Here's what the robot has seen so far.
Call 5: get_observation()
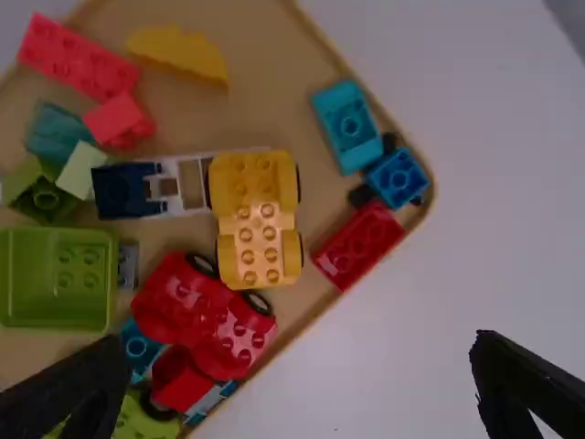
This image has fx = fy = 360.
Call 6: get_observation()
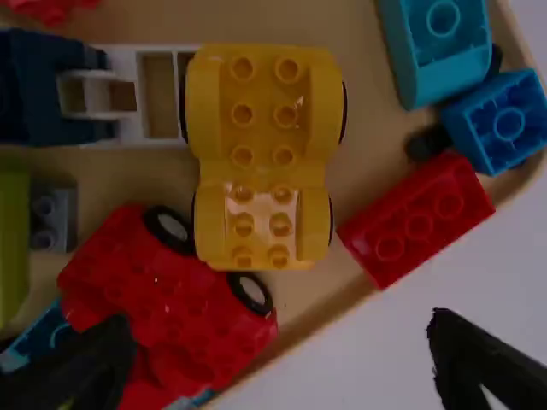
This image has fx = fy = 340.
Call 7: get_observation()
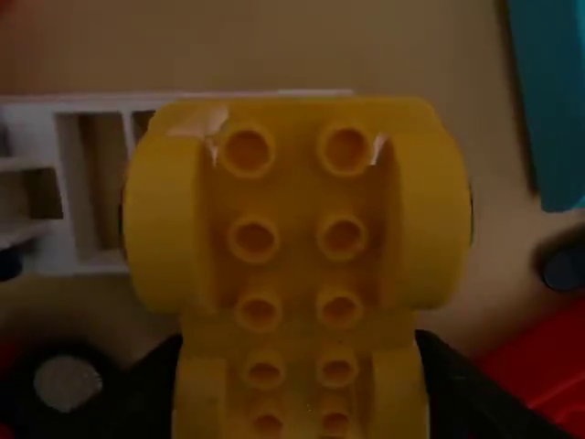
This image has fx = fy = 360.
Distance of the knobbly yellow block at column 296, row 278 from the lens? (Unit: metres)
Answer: About 0.069 metres.
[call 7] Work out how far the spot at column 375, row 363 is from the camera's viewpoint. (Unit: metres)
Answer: About 0.073 metres.
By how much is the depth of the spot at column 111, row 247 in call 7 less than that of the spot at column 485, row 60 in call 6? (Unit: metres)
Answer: 0.040 metres.
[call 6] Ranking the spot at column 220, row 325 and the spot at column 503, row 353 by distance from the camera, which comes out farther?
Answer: The spot at column 220, row 325.
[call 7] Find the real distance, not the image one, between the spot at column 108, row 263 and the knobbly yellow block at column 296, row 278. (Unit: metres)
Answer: About 0.051 metres.
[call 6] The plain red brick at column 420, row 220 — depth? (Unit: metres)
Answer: About 0.154 metres.
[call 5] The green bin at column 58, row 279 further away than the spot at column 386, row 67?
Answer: No.
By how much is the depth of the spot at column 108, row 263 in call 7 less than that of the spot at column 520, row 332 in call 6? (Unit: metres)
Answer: 0.112 metres.
